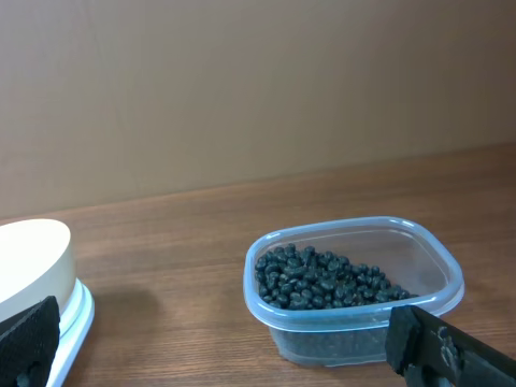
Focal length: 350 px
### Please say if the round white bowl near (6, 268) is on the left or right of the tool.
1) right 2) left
2

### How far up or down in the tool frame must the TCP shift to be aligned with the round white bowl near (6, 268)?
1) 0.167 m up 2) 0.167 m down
2

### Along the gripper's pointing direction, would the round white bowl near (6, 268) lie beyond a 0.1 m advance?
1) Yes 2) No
1

